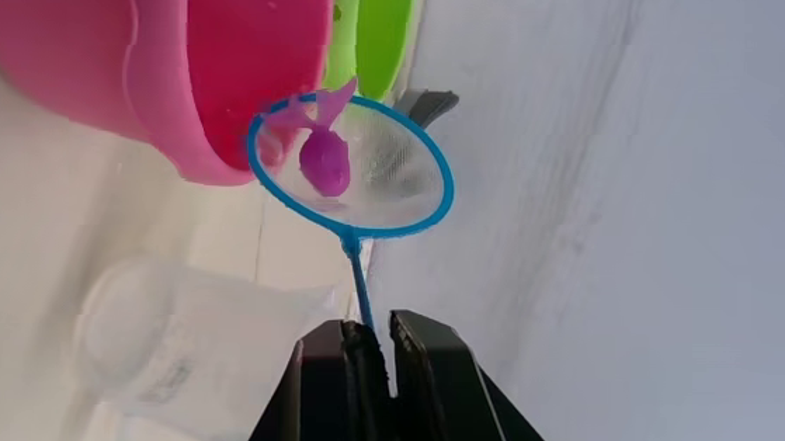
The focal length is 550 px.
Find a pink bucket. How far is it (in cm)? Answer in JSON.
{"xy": [159, 49], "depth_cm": 13.5}
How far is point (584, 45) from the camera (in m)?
0.58
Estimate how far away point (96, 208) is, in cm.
24.4
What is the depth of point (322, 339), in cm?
8.4
